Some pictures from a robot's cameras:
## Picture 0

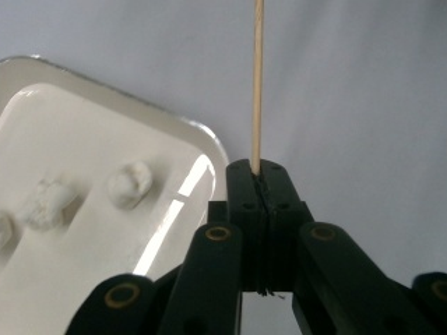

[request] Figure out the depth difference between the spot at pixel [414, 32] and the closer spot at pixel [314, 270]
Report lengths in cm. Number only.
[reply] 10.3
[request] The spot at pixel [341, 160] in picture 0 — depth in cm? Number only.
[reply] 15.8
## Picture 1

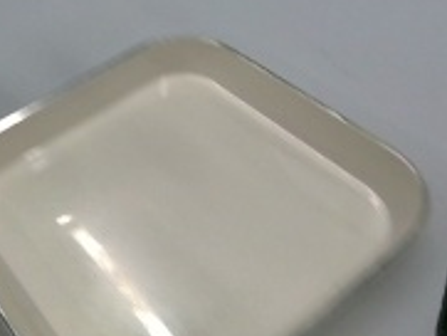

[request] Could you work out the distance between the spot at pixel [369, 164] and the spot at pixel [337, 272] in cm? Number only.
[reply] 4.8
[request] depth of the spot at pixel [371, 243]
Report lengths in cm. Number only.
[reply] 20.4
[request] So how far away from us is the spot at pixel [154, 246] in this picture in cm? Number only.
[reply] 20.3
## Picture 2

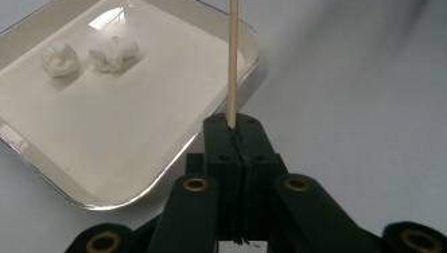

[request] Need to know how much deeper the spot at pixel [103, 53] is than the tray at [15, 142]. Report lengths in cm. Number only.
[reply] 2.4
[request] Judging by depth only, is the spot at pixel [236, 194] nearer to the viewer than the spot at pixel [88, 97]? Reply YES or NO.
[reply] YES
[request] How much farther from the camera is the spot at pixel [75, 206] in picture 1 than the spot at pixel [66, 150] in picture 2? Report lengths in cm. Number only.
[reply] 5.6
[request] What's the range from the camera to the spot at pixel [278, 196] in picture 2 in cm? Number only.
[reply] 6.9
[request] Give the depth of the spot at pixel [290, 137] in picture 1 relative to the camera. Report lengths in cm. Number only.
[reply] 24.1
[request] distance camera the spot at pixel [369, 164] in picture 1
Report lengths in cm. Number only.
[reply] 22.0
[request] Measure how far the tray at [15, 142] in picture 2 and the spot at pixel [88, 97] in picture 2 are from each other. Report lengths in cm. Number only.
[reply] 4.8
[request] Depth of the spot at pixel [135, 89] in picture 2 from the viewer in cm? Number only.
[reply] 18.4
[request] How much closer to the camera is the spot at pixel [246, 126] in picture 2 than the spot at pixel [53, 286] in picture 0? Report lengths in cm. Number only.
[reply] 6.0
